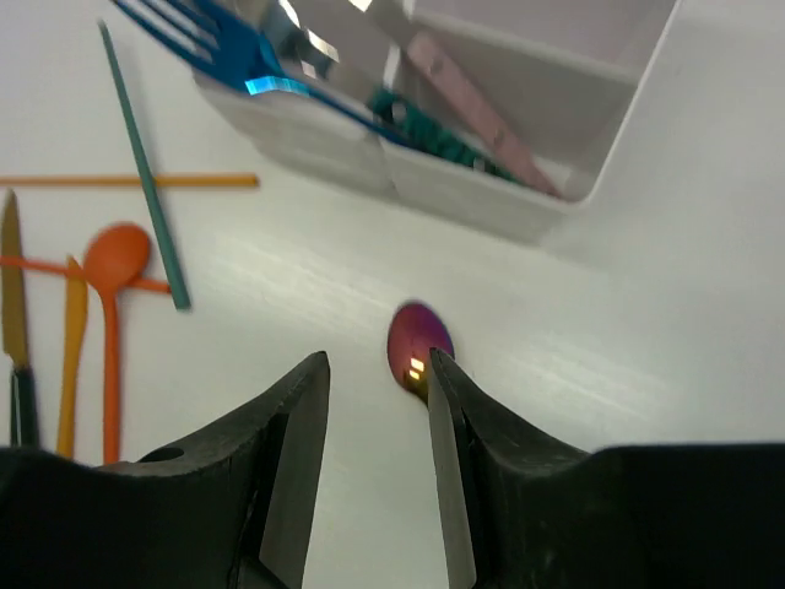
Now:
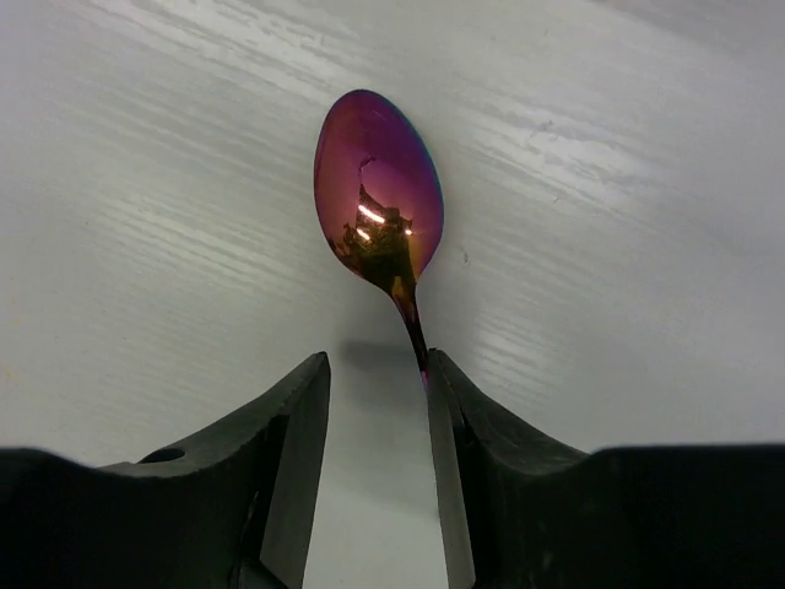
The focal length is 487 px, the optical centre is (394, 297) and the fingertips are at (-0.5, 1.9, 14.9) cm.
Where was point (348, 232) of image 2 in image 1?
[405, 372]
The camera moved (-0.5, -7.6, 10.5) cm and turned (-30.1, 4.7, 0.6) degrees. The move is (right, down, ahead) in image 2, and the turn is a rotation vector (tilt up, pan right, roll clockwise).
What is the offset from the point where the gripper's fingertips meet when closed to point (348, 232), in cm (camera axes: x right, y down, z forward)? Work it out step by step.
Same point in image 1: (405, 372)
Lens distortion: small
Corrected for the turn = (405, 372) rotated by (30.1, -4.7, -0.6) degrees = (363, 107)
Disparity in y = 107 - 232 = -125 px
Pixels from centre = 107 - 297 = -190 px
Depth = (focal length * move down - pixels from centre * move ahead) / disparity = (487 * (-7.6) - (-190) * 10.5) / (-125) = (-3701.2 - (-1995)) / (-125) = -1706.2 / (-125) = 13.6 cm
Right of the camera = (x - centre x) * depth / focal length = (348 - 394) * 13.6 / 487 = -1.3 cm
Down from the camera = (y - centre y) * depth / focal length = (232 - 297) * 13.6 / 487 = -1.8 cm
Offset = (right, down, depth) - fingertips = (-1.3, -1.8, 13.6) - (-0.5, 1.9, 14.9) = (-0.8, -3.7, -1.3) cm
Between the fingers? no
